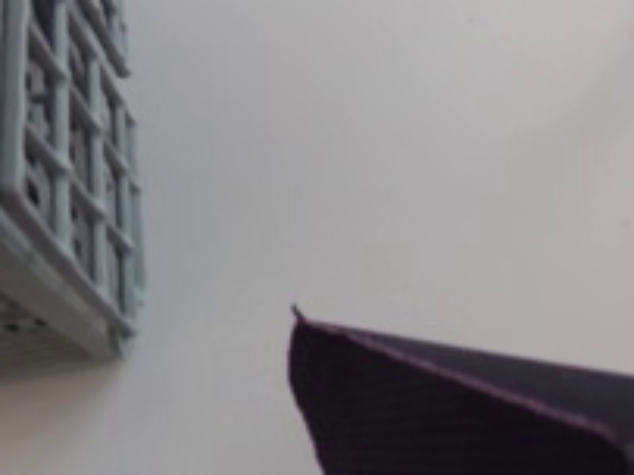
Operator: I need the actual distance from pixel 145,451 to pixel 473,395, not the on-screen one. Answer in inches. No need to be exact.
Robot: 5 inches.
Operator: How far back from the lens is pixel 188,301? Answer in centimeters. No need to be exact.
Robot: 19 centimeters.
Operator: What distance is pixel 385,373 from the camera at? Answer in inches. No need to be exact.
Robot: 4 inches.
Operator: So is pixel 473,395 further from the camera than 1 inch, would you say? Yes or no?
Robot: Yes.
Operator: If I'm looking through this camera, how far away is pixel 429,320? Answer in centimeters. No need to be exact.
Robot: 20 centimeters.
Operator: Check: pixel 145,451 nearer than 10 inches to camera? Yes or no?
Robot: Yes.
